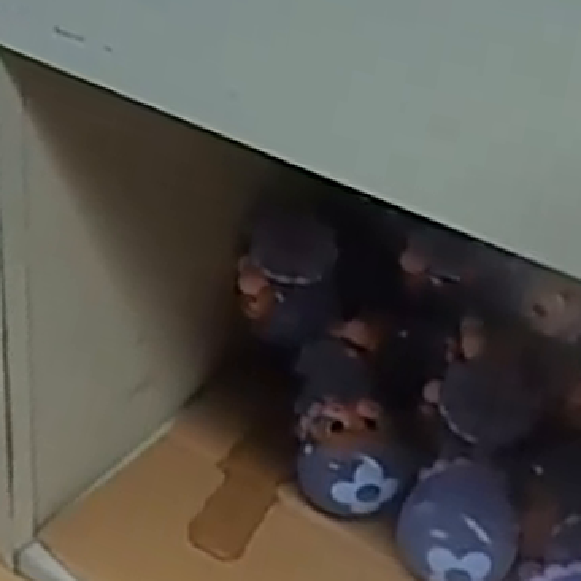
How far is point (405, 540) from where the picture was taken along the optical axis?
0.440 m

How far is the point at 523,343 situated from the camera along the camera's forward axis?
1.651ft

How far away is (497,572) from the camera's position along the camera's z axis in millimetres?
428

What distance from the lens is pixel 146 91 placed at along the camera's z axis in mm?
292

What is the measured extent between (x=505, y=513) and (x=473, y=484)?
0.015 meters

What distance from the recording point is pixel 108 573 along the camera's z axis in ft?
1.424

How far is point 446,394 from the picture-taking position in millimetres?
467

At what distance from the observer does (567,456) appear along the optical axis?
45.9 cm

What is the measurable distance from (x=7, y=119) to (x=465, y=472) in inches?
8.49

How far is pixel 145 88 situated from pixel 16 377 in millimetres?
138

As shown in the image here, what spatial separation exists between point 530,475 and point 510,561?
0.036m

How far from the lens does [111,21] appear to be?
0.286 metres

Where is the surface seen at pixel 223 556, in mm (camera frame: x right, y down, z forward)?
(-25, 97, 449)

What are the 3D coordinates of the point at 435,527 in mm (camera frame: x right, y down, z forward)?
(50, 83, 433)

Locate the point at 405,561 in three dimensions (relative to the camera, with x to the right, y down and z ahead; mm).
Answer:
(40, 96, 440)

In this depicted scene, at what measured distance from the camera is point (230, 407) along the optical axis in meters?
0.508

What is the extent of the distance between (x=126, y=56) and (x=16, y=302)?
0.377 feet
